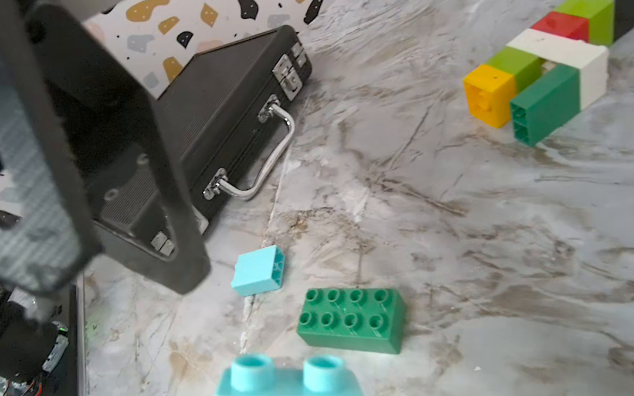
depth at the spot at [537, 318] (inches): 8.3
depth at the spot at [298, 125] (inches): 18.0
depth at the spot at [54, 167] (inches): 3.0
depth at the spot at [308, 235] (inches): 13.1
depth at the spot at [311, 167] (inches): 15.5
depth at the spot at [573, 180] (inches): 10.1
